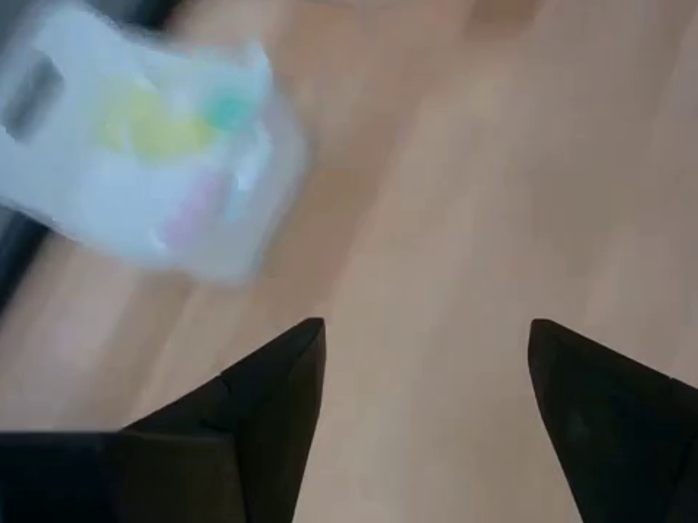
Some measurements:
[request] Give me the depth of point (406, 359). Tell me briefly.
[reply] Close to 27.6cm.
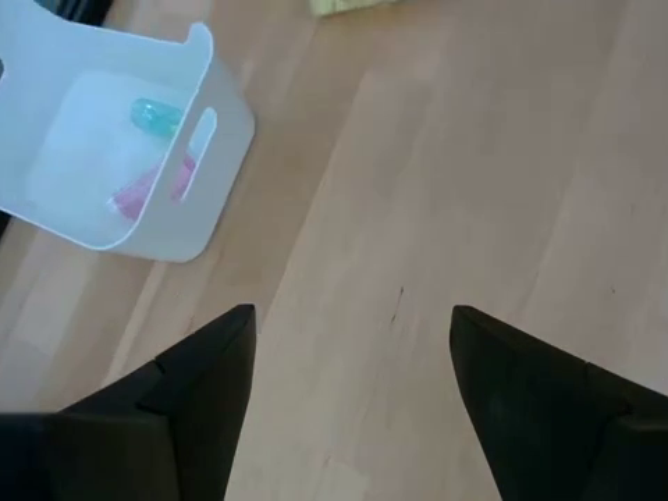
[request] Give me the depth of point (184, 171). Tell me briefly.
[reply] Close to 26.0cm.
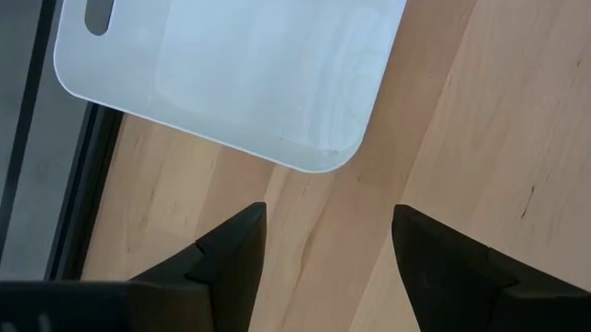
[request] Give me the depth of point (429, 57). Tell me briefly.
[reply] Close to 22.1cm.
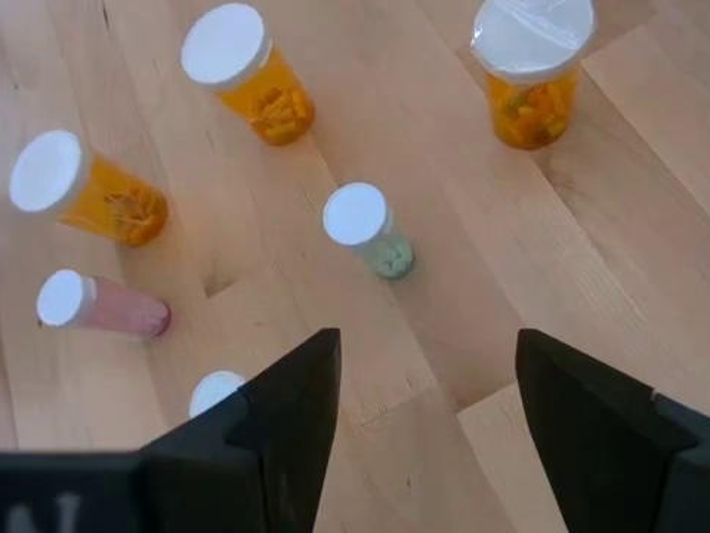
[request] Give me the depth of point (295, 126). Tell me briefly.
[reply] Close to 27.5cm.
